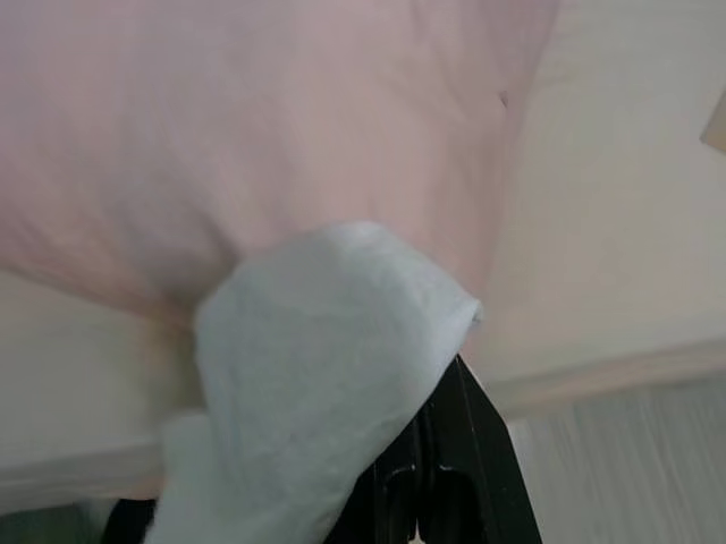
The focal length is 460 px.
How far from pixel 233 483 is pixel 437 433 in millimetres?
31

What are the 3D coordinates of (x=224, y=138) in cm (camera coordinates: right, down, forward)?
(-5.2, -4.8, 17.2)

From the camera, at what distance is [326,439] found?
2.56 inches

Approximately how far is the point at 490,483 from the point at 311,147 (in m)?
0.137

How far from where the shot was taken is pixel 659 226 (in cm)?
33.3

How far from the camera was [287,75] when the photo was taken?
0.177 m

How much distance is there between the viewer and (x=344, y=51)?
0.185 meters

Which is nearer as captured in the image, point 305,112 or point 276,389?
point 276,389

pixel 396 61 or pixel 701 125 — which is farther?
pixel 701 125

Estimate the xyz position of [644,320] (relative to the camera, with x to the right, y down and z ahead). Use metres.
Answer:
(0.195, 0.038, 0.312)

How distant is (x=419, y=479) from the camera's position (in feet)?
0.218

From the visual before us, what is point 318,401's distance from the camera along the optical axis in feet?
0.220

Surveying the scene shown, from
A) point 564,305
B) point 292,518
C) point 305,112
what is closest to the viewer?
point 292,518

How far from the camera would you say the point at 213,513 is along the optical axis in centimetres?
6.4

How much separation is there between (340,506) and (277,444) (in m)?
0.012

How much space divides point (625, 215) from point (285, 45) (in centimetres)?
27.6

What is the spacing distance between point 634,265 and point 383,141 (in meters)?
0.234

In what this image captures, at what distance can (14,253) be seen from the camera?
212 millimetres

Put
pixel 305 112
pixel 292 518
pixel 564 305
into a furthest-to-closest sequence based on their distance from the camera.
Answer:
1. pixel 564 305
2. pixel 305 112
3. pixel 292 518

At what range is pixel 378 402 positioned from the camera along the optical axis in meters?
0.067

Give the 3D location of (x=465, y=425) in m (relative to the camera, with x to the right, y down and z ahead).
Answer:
(0.016, 0.024, 0.069)

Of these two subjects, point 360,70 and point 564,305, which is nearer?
point 360,70

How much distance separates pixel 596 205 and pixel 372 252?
0.310 meters
